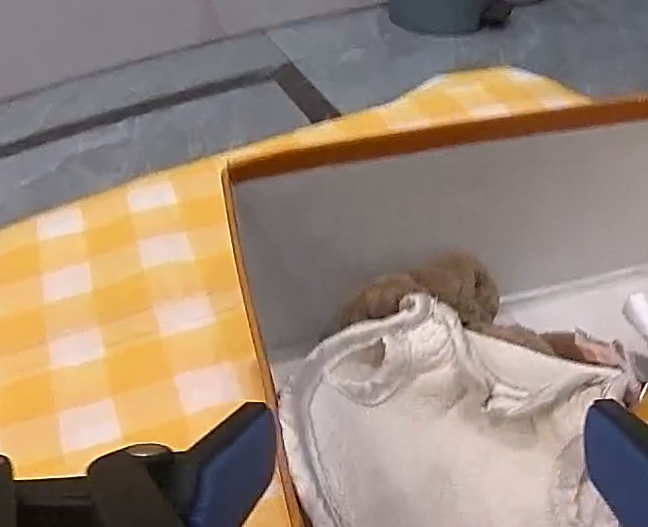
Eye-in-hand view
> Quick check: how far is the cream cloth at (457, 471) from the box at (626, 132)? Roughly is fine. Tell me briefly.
About 19 cm apart.
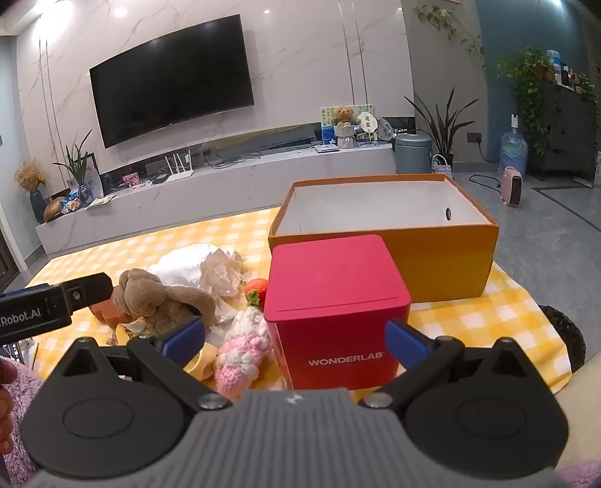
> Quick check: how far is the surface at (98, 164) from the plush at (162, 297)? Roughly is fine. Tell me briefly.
About 230 cm apart.
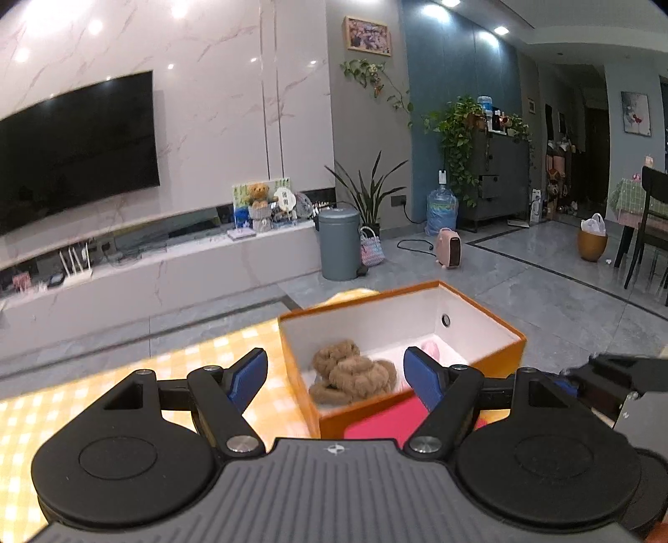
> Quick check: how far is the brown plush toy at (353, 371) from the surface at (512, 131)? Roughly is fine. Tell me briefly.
About 338 cm apart.
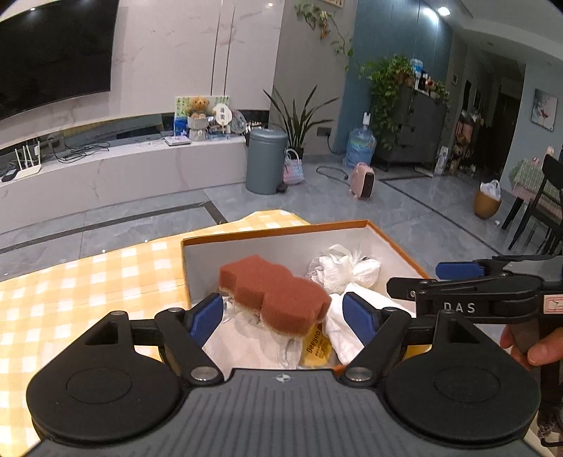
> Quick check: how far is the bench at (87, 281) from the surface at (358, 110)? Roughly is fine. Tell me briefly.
About 259 cm apart.
